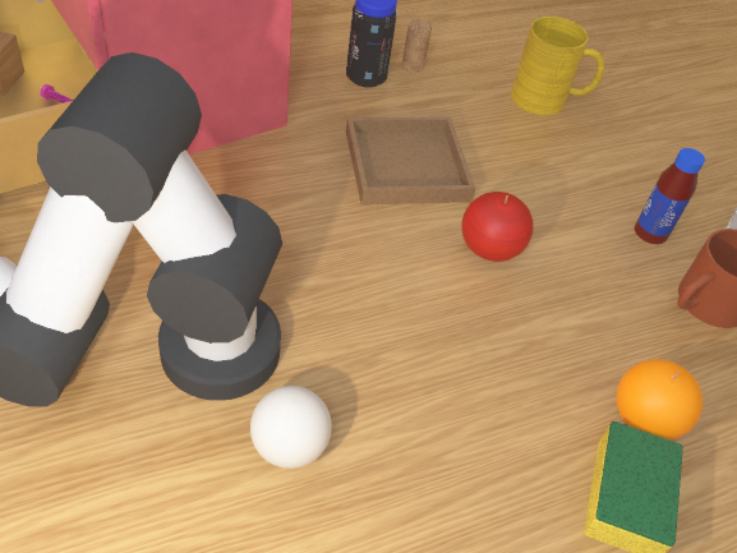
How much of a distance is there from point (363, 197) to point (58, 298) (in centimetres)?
42.1

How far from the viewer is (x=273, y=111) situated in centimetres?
103.6

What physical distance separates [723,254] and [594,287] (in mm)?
159

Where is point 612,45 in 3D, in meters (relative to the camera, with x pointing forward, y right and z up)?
(1.299, 0.398, 0.378)

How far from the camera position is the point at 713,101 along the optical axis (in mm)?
1223

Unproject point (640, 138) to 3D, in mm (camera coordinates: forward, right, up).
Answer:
(1138, 389, 197)

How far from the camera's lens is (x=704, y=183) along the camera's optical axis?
1.087m

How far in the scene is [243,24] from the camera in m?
0.915

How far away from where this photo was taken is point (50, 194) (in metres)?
0.629

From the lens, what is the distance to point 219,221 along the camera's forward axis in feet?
2.192

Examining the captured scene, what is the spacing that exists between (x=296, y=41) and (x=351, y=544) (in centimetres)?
78.6

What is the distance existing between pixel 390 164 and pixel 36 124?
42.7cm

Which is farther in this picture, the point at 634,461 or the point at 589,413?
the point at 589,413

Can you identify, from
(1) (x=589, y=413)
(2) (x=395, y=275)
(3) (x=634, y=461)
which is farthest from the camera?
(2) (x=395, y=275)

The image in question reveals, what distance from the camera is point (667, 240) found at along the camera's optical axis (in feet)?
3.286

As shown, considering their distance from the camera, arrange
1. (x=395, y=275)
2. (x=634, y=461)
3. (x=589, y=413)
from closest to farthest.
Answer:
1. (x=634, y=461)
2. (x=589, y=413)
3. (x=395, y=275)

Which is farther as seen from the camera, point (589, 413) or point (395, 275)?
point (395, 275)

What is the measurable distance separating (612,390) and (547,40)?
553 millimetres

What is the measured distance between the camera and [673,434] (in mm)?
764

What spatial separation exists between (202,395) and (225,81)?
15.78 inches

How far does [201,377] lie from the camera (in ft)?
2.457

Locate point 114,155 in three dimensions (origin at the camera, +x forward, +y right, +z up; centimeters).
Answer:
(57.1, -18.4, 8.8)
